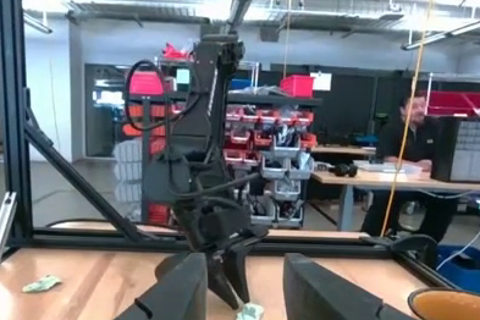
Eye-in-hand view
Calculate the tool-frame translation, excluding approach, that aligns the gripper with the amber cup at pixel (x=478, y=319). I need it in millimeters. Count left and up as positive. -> [-252, -182]
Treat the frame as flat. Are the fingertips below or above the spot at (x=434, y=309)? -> above
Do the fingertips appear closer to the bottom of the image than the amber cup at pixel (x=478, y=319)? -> no
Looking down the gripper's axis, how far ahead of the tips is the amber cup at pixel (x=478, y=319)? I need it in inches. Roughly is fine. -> 9
